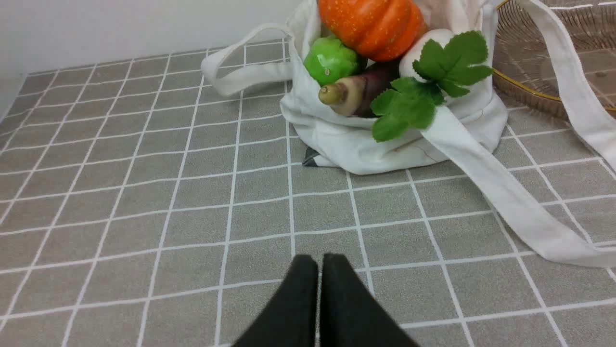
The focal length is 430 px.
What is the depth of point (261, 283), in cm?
27.1
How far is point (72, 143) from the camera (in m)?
0.40
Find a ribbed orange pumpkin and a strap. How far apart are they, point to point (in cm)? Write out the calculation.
Ribbed orange pumpkin: pixel (377, 25), depth ≈ 31.3 cm
Strap: pixel (552, 240), depth ≈ 25.6 cm
Gap in the image plane ≈ 17.3 cm
Depth gap = 31.3 - 25.6 = 5.7 cm
Straight-line distance = sqrt(gap in the image plane^2 + depth gap^2) = sqrt(17.3^2 + 5.7^2) = 18.2 cm
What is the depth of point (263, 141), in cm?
37.6
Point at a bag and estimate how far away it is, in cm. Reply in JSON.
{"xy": [460, 139], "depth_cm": 26.5}
